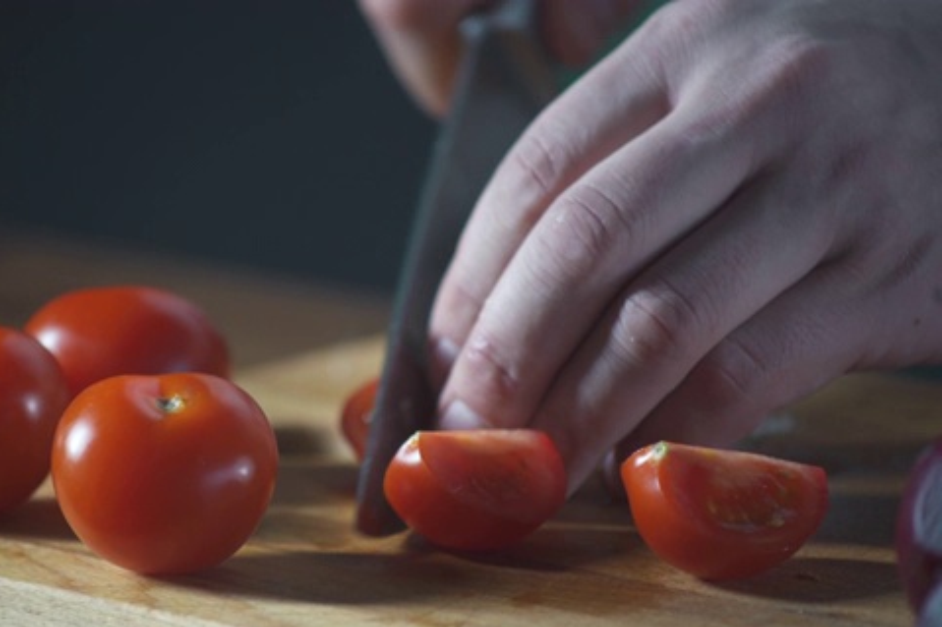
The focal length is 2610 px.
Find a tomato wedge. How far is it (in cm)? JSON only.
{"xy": [722, 508], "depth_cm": 56.0}
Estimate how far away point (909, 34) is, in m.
0.611
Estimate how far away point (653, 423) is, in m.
0.608
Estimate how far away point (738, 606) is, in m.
0.551
